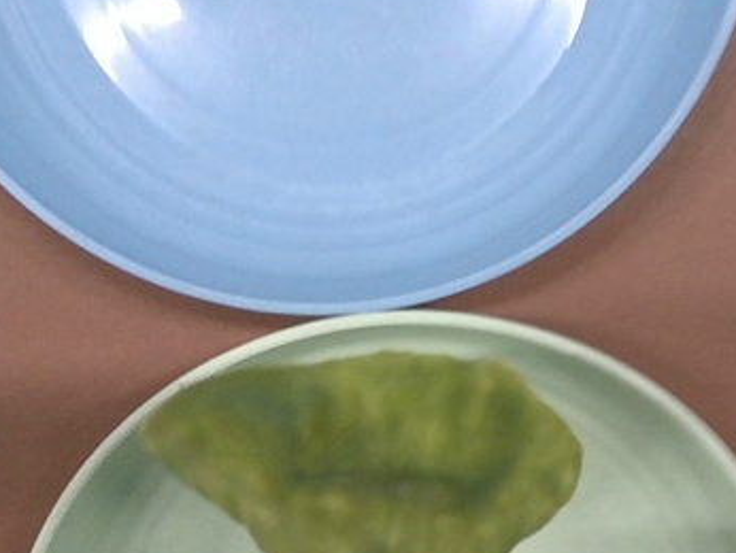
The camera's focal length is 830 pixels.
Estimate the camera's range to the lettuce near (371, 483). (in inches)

Approx. 6 in.

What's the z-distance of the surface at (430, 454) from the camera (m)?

Approx. 0.15 m.

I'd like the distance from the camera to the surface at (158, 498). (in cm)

Approx. 20 cm.

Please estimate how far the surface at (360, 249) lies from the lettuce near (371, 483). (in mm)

Approx. 68 mm.

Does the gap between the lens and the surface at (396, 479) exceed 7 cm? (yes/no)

Yes.

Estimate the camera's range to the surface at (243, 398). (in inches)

Approx. 6 in.

